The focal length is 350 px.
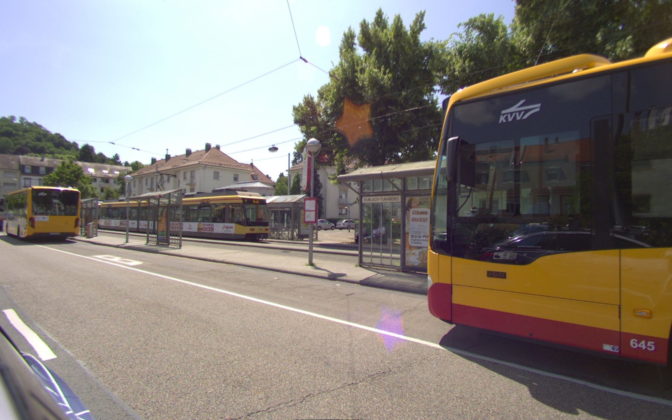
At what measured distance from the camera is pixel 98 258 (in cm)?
1220

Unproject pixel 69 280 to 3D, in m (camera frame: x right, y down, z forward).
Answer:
(-5.82, 1.56, 7.78)

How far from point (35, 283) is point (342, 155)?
19904 millimetres

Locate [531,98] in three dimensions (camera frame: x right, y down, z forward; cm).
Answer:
(200, -107, 347)

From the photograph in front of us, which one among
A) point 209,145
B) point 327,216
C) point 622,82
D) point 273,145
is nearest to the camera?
point 622,82

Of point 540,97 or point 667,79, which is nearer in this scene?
point 667,79

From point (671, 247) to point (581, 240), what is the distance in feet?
1.95

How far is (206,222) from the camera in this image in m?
23.9

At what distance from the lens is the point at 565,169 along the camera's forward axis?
3324 mm

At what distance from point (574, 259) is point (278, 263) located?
832 cm

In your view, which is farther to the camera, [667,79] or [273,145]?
[273,145]

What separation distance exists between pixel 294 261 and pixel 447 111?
7.53 metres

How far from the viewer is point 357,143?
72.6ft

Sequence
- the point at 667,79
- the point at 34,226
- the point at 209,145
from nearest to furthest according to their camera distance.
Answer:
1. the point at 667,79
2. the point at 34,226
3. the point at 209,145

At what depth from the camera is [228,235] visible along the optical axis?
22.3 m

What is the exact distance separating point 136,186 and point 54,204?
200 ft

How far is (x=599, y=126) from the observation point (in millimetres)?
3128

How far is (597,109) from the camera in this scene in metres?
3.03

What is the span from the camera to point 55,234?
20932 millimetres

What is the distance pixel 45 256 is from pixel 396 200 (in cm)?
1305

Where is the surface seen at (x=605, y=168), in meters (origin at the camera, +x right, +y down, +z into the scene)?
(2.41, -0.34, 3.06)

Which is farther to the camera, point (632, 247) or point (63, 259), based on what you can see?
point (63, 259)

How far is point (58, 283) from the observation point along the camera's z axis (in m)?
7.47
